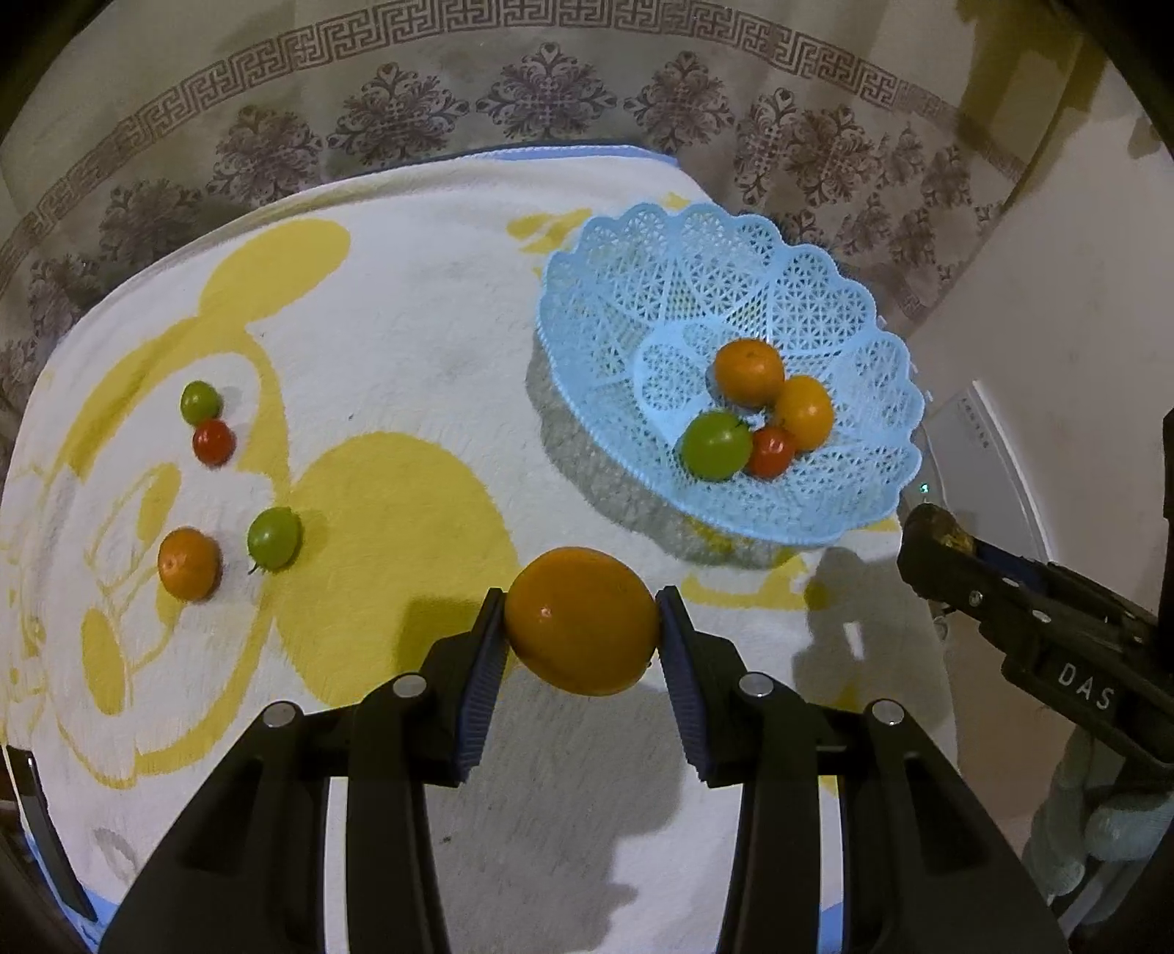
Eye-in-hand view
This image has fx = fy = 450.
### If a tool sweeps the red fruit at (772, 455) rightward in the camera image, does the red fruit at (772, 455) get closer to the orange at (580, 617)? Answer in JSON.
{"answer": "no"}

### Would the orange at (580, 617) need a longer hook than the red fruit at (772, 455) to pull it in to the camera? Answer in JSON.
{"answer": "no"}

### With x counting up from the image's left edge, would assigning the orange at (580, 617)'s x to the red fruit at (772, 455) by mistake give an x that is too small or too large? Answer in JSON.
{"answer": "too small"}

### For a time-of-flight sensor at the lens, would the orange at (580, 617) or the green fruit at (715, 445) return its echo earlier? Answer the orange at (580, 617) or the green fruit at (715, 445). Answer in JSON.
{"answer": "the orange"}

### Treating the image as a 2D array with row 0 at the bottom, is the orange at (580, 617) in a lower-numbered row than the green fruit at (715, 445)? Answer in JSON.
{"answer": "yes"}

